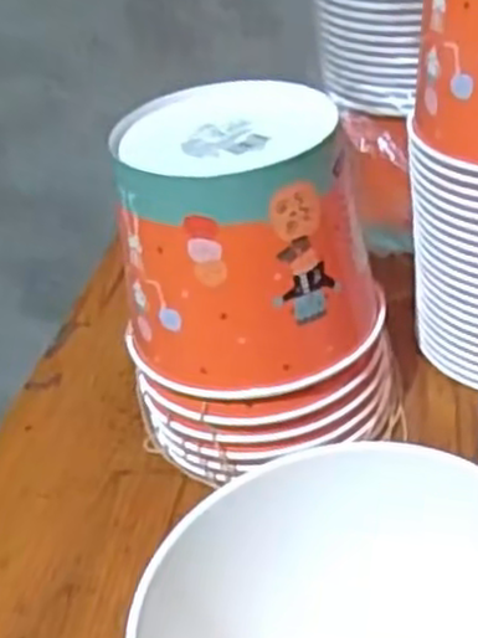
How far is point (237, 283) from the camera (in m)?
0.490
